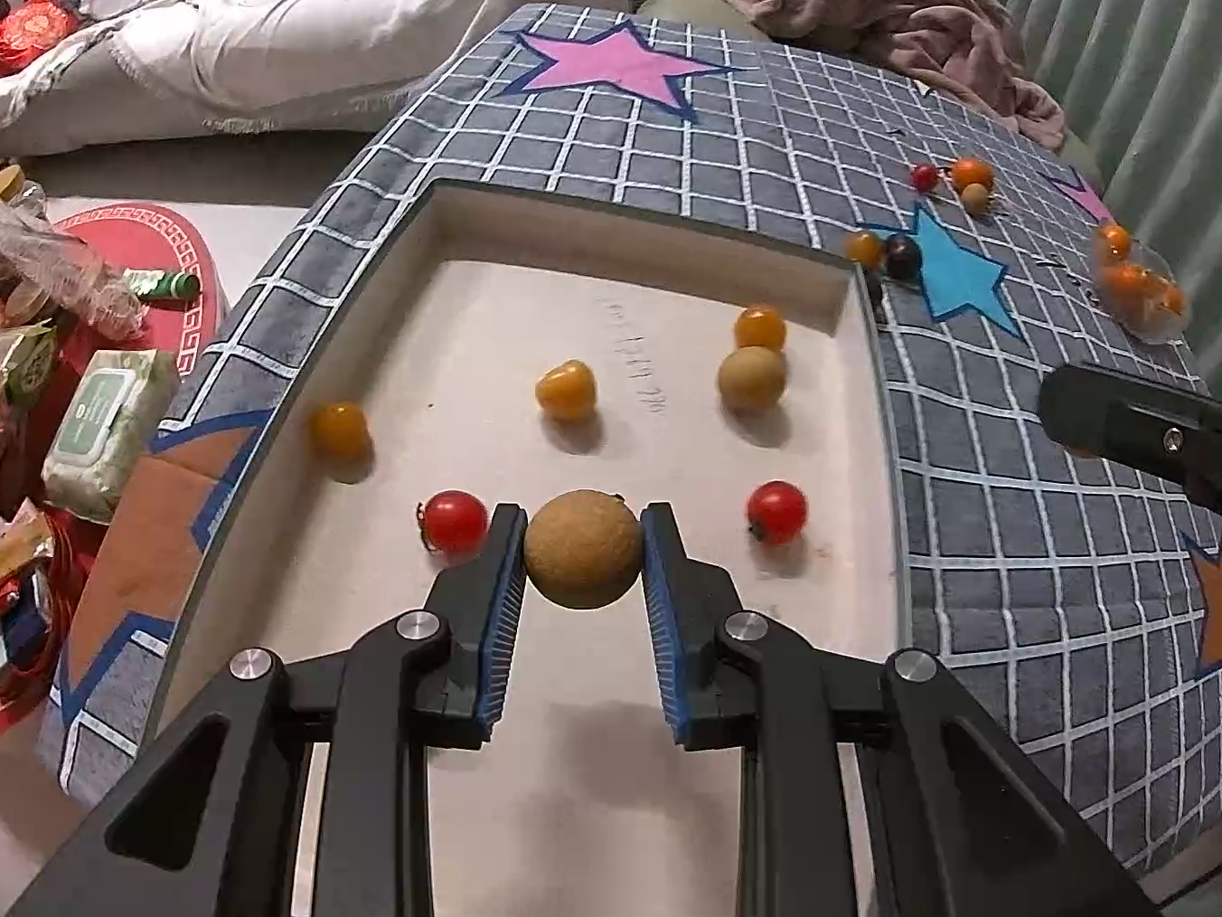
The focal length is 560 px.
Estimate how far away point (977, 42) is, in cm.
66.9
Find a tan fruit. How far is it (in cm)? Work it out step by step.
Position in the image: (580, 543)
Endpoints: (523, 549), (643, 549)
Apparent size = 643 - 523 = 120 px
Actual size ≈ 2.3 cm
Distance from the camera = focal length × actual size / apparent size = 560 × 2.3 / 120 = 10.7 cm
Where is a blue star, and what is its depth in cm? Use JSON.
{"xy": [957, 278], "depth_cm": 29.8}
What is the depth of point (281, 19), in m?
0.87
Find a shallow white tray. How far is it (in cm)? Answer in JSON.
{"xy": [580, 821], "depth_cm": 12.4}
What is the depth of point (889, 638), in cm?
14.0
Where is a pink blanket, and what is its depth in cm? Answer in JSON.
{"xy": [922, 22], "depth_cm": 71.5}
